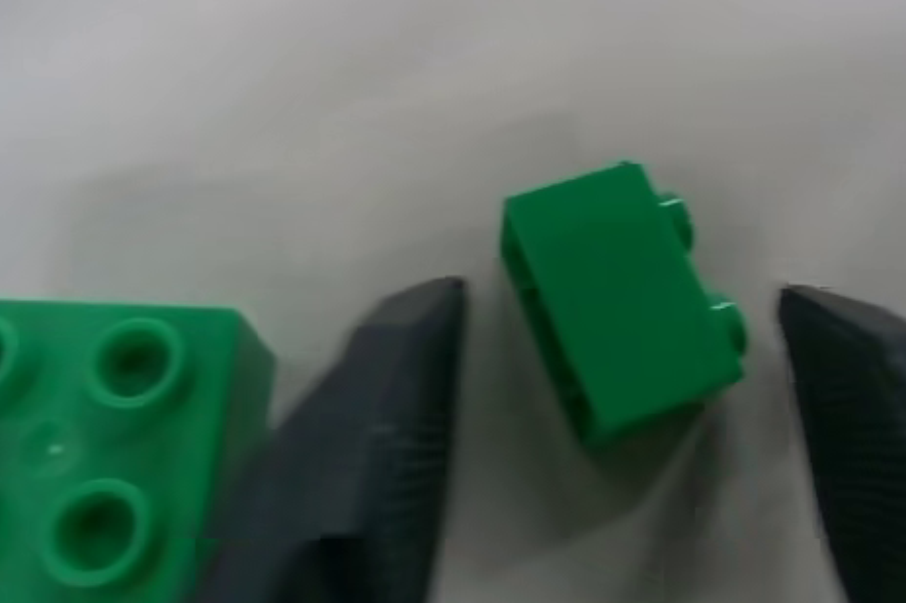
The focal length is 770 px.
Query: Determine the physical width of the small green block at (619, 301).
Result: About 0.022 m.
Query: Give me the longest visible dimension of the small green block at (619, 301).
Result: About 0.032 m.
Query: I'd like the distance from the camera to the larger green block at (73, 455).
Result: About 0.077 m.
